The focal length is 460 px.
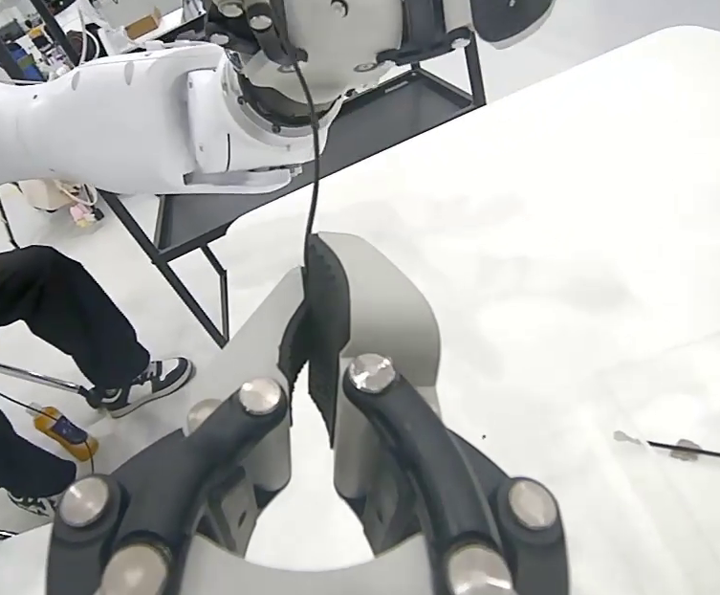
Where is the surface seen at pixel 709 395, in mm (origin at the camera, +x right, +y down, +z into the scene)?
(183, 53, 250)

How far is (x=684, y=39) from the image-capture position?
484 millimetres

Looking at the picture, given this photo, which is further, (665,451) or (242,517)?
(665,451)

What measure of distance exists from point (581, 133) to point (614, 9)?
2238mm

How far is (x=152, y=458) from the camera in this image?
7.5 cm

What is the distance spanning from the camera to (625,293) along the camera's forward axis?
307mm

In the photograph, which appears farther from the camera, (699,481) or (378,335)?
(699,481)

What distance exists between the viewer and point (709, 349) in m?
0.265

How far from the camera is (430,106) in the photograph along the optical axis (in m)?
0.996

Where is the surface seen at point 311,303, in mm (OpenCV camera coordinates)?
(-12, 3, 107)

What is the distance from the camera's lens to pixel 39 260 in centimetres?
90.6

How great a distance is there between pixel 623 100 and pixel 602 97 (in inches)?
0.93

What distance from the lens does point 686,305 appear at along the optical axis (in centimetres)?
28.7

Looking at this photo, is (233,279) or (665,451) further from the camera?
(233,279)

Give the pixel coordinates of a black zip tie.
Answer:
[316,159]

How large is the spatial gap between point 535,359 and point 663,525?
0.104 meters

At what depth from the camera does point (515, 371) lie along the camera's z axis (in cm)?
29.8

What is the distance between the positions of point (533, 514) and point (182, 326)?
56.73 inches
